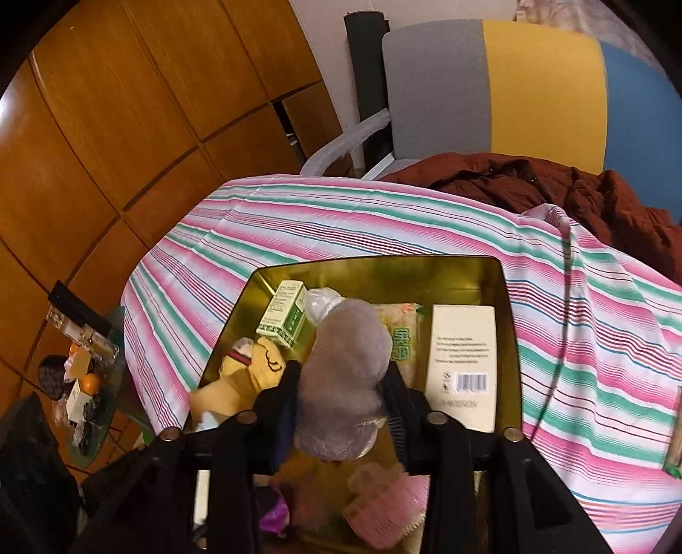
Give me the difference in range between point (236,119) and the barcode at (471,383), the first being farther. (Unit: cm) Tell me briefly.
Close to 66.1 cm.

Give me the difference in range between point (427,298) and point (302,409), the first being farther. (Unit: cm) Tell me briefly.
Close to 17.3 cm.

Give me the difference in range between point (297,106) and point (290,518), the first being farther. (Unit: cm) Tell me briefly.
Close to 81.3 cm.

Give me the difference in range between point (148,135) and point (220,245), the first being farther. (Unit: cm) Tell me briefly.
Close to 7.7 cm.

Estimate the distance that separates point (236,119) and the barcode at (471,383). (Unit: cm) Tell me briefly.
Just about 113.7 cm.

